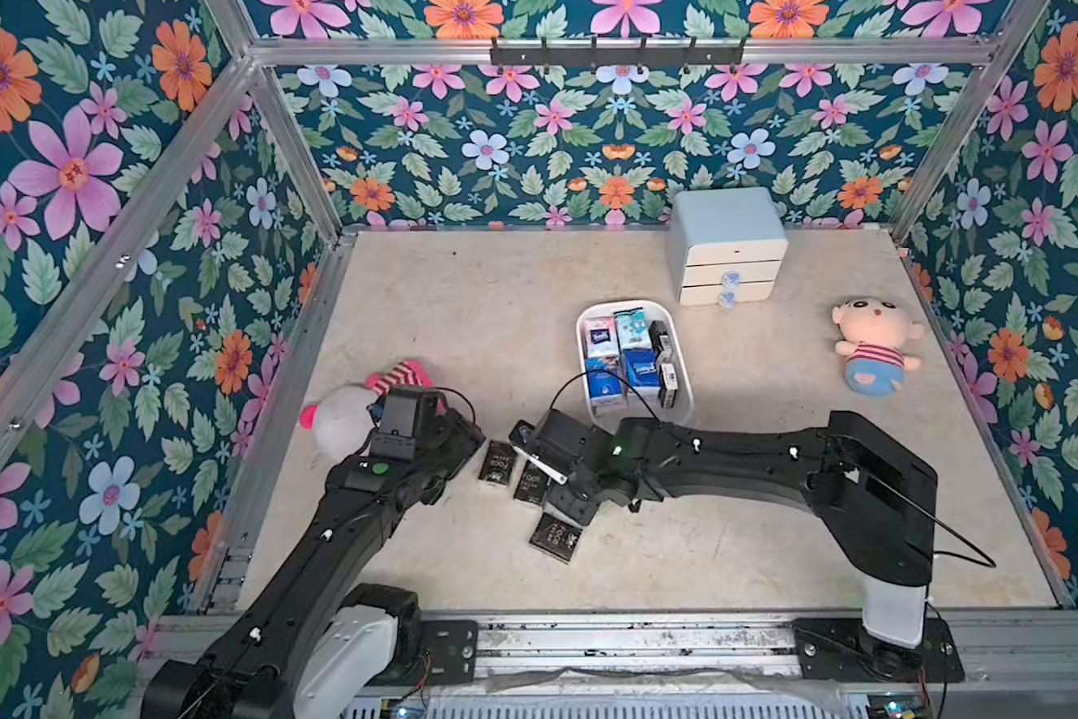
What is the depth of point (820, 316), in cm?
110.5
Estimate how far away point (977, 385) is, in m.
1.04
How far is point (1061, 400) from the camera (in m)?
0.86
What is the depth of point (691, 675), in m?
0.74
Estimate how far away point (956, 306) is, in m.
1.09
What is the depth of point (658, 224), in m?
1.26
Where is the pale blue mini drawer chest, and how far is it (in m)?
(726, 249), 0.994 m
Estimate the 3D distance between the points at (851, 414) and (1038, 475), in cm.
64.0
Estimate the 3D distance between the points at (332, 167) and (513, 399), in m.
0.58
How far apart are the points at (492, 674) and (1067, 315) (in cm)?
92.0
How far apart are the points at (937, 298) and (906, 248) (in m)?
0.14
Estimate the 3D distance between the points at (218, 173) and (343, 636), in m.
0.69
